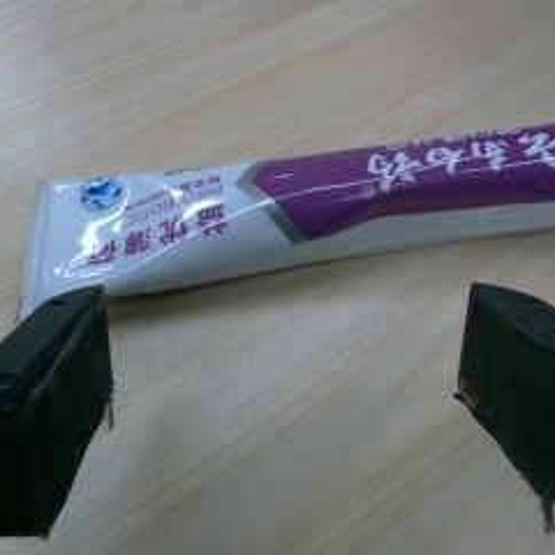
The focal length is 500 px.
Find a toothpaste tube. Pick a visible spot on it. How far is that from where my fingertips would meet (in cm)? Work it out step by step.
Where the fingertips would meet: at (290, 311), depth ≈ 11.4 cm
Toothpaste tube: at (139, 232), depth ≈ 13.6 cm
Forward = object depth - fingertip depth = 13.6 - 11.4 = 2.2 cm
Right of the fingertips ≈ -3.9 cm
Down from the fingertips ≈ -2.0 cm
Total distance = √(forward² + right² + down²) = √(2.2² + (-3.9)² + (-2.0)²) = 4.9 cm
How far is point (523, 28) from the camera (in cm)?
20.6
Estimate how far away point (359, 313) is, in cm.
14.1
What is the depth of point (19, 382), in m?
0.065
